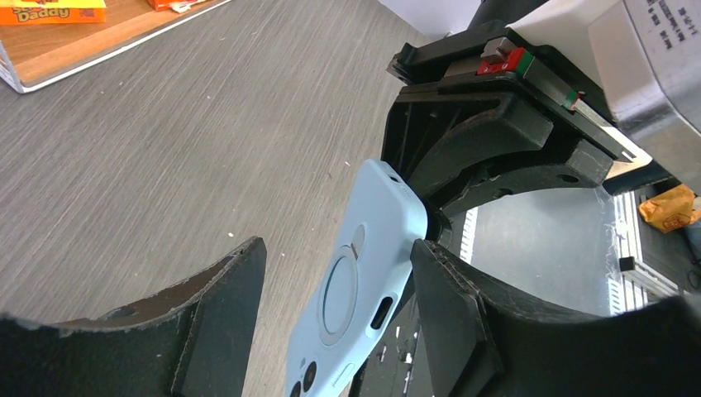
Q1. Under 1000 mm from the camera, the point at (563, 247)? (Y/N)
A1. Y

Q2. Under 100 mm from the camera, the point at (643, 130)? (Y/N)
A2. Y

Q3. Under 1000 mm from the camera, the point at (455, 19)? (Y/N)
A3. Y

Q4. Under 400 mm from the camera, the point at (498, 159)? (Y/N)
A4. Y

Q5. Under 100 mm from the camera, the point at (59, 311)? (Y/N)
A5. N

